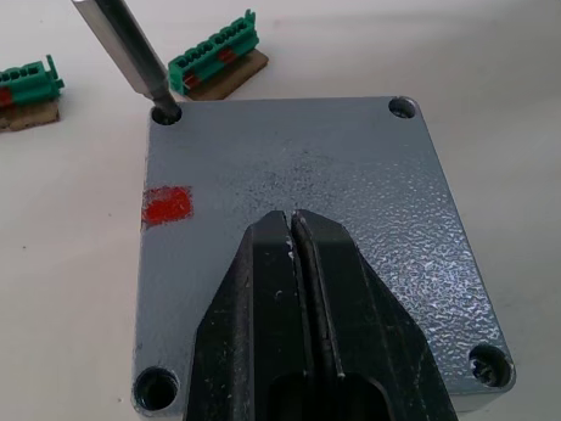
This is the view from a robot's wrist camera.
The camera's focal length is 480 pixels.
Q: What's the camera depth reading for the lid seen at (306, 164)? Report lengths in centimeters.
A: 11.5
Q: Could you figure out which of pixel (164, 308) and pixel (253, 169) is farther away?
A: pixel (253, 169)
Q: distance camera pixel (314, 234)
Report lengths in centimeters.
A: 9.0
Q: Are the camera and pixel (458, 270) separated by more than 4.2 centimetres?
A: yes
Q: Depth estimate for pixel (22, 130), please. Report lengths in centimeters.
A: 17.7
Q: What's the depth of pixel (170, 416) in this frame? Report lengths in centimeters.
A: 8.1
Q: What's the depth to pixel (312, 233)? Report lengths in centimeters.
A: 9.1
